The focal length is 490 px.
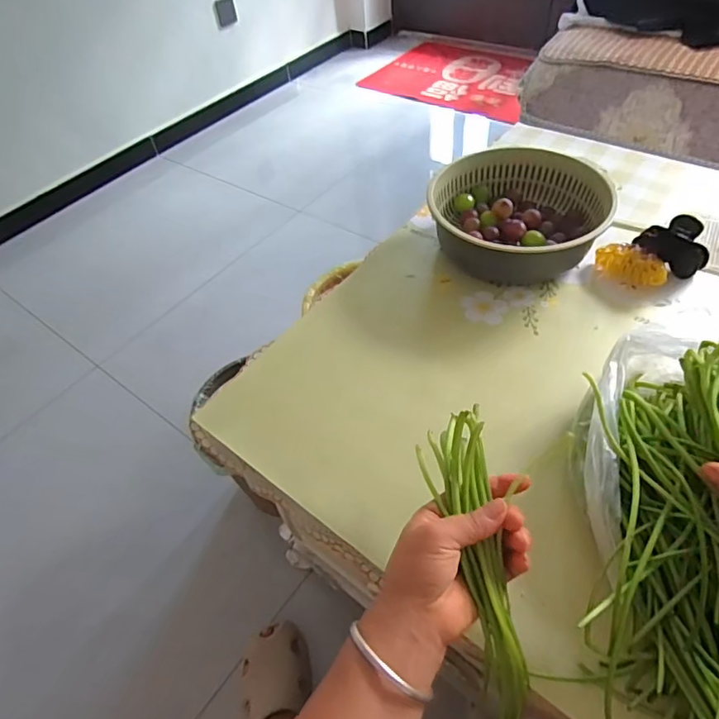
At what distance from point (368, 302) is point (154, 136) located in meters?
1.828

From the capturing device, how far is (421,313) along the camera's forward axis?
0.600 meters

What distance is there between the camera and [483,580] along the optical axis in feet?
1.161

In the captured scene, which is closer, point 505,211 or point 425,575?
point 425,575

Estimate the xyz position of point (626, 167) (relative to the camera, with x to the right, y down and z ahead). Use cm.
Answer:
(42.3, -30.5, 77.6)

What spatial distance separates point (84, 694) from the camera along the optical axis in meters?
1.107

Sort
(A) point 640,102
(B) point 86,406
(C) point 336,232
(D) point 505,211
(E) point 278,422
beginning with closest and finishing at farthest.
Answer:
(E) point 278,422 → (D) point 505,211 → (A) point 640,102 → (B) point 86,406 → (C) point 336,232

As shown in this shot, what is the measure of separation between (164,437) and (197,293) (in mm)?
455

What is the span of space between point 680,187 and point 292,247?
1283 millimetres

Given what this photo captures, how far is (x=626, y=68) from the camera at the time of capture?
1.094 metres

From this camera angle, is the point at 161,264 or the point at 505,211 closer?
the point at 505,211

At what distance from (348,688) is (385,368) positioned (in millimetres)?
322

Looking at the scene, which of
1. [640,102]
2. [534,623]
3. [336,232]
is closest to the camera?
[534,623]

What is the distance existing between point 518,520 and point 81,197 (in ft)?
5.739

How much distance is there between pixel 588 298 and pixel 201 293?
48.02 inches

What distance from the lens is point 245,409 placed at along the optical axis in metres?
0.531

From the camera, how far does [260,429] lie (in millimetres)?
522

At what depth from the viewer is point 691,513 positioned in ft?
1.176

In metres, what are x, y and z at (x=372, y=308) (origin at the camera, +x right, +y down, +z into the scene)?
(0.016, -0.062, 0.601)

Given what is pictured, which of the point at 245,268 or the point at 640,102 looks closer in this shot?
the point at 640,102

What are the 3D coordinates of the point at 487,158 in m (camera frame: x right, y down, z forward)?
(0.181, -0.286, 0.695)

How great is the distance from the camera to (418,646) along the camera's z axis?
0.318m

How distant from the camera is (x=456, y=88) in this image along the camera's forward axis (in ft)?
7.134
